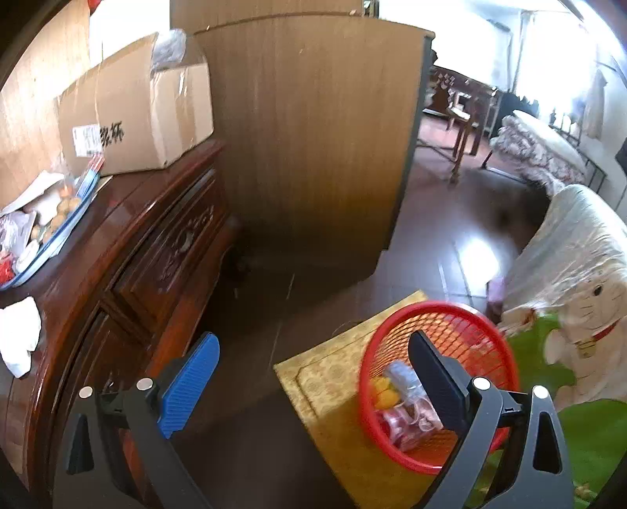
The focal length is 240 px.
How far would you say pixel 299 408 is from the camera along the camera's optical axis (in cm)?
34.5

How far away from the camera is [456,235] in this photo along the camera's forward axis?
916 millimetres

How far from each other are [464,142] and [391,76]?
1127 mm

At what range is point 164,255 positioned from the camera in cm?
33.1

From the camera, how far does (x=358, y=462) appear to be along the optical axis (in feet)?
0.916

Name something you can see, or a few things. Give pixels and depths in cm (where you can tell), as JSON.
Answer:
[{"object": "white tissue", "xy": [18, 337]}, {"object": "bench", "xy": [129, 219], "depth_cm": 25.1}]

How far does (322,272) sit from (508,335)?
0.556 meters

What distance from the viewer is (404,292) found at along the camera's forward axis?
0.714 metres

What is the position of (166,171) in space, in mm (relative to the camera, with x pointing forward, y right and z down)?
(338, -259, -166)

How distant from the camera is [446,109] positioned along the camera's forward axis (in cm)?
101.3

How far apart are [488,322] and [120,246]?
486 millimetres

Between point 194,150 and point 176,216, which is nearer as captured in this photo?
point 176,216

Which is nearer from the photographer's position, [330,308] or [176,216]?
[176,216]

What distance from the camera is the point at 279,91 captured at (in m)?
0.395

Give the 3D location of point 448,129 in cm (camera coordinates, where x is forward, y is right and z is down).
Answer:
(223.3, 160.2, -165.1)

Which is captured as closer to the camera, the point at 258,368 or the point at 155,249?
the point at 155,249

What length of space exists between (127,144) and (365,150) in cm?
48.6

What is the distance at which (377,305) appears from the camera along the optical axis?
0.680 meters
